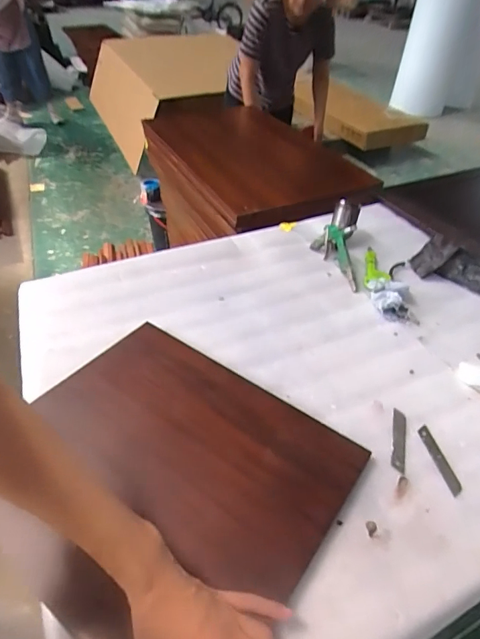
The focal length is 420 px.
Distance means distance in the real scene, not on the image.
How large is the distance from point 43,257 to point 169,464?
2478 millimetres

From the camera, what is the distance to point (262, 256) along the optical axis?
929 mm

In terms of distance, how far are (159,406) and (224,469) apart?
139 millimetres

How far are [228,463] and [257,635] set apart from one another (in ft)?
0.638

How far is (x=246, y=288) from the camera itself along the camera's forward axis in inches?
32.95

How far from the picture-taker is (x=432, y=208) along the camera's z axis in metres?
1.110

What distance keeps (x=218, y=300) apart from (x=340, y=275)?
0.849 ft

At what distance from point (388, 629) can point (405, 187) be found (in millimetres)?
996

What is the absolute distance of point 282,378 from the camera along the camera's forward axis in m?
0.669

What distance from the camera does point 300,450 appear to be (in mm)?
548

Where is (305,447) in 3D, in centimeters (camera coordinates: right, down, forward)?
(8.6, 16.9, 54.9)

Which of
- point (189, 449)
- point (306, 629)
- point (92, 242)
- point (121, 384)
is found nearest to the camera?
point (306, 629)

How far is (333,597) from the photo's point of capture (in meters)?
0.441

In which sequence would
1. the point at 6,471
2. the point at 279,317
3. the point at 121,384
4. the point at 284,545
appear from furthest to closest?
1. the point at 279,317
2. the point at 121,384
3. the point at 284,545
4. the point at 6,471

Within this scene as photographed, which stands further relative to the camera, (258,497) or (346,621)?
(258,497)

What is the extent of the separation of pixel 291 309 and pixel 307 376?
178mm

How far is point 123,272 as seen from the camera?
0.902 metres

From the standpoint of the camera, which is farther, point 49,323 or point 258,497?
point 49,323

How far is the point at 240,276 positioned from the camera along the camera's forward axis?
86.8cm

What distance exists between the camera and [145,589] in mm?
365

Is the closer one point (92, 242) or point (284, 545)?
point (284, 545)

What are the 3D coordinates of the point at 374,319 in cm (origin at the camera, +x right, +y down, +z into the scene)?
(24.5, 0.1, 76.0)

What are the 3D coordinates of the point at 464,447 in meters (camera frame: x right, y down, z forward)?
(0.309, 0.176, 0.573)
